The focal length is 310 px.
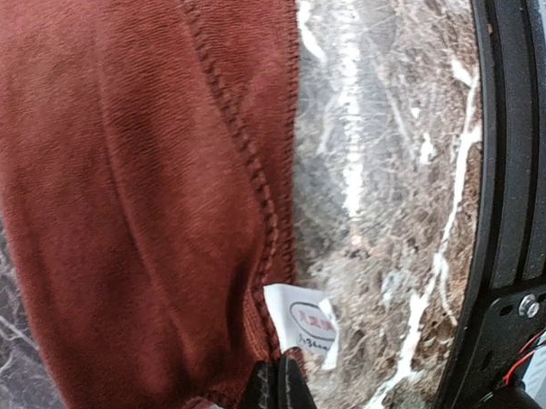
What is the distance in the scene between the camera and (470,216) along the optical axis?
125mm

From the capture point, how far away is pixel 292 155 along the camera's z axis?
113mm

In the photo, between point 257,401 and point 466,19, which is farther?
point 466,19

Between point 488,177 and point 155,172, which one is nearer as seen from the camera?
point 155,172

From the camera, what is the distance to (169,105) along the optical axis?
0.318 feet

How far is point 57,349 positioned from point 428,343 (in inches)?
7.26

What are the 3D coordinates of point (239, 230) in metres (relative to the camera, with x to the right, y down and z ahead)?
(-0.012, 0.009, 0.112)

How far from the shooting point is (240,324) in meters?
0.116

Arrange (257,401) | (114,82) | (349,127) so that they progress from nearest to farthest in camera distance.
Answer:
(257,401) < (114,82) < (349,127)

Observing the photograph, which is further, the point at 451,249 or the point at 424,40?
the point at 451,249

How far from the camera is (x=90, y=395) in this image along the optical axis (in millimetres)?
113

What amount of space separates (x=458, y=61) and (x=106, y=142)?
150mm

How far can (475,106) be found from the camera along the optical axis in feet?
0.377

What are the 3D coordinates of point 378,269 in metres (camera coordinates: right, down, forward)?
(0.045, 0.028, 0.126)

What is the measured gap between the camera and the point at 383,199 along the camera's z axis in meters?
0.120

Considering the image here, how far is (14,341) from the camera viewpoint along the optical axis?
12.0 cm

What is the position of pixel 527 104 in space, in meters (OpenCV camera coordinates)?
(0.131, -0.052, 0.116)

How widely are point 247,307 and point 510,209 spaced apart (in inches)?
5.37

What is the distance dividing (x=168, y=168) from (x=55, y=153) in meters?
0.050

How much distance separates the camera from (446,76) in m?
0.111

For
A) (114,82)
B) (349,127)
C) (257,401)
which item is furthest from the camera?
(349,127)

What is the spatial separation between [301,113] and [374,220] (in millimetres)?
51

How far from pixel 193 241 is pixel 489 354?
18.1 cm
